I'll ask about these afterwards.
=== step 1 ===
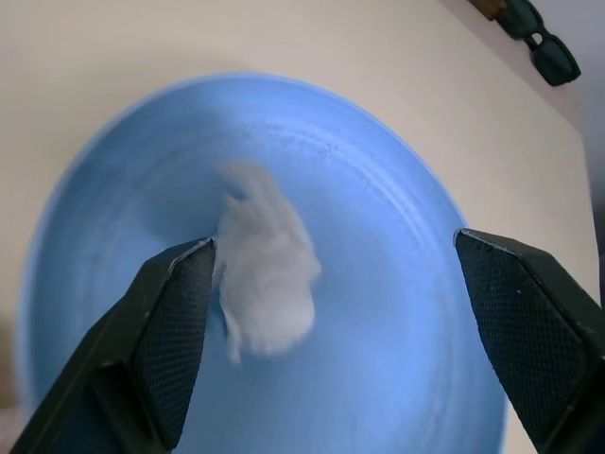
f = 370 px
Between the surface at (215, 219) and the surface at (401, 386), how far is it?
4.4in.
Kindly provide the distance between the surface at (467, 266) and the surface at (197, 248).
2.7in.
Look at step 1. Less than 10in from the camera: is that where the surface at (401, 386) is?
Yes.
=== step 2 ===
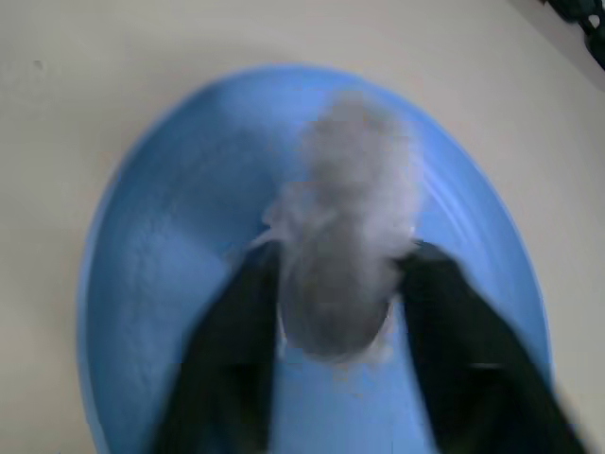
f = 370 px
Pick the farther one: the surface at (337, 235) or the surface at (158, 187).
The surface at (158, 187).
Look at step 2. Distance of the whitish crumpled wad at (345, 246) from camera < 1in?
No.
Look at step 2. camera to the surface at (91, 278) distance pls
4.7in.
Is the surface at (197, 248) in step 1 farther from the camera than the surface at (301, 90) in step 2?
No.
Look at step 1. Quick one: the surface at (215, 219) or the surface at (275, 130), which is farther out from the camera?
The surface at (275, 130).
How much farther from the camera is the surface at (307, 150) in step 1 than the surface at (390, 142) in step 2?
4.0in.
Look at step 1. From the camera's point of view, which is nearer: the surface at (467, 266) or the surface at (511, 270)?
The surface at (511, 270).
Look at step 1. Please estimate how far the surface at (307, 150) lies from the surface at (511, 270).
5.3in.
